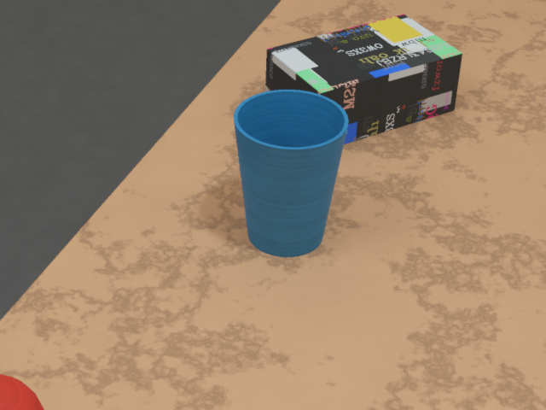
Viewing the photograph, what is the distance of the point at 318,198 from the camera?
0.917 metres

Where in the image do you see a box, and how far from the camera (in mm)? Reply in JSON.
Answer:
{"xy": [372, 73], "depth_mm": 1070}

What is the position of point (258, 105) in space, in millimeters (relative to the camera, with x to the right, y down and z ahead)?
(-12, -80, 939)

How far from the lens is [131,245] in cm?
95.5

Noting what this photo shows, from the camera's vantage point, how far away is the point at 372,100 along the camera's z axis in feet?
3.541

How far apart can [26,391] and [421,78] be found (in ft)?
1.712

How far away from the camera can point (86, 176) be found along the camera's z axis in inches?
93.97

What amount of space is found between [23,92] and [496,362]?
6.470 ft

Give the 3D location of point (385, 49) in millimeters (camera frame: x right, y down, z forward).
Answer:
(106, -146, 1109)

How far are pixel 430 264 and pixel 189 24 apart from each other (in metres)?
2.096

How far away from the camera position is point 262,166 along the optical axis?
892 mm

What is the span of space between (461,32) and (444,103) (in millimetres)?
183

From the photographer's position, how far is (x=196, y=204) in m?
1.005

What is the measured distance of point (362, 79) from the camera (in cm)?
106.1

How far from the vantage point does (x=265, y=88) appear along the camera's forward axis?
1.128 metres

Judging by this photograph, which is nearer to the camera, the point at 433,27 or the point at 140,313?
the point at 140,313

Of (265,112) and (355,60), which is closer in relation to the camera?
(265,112)

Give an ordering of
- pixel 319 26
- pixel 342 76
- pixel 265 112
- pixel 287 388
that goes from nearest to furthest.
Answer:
pixel 287 388, pixel 265 112, pixel 342 76, pixel 319 26
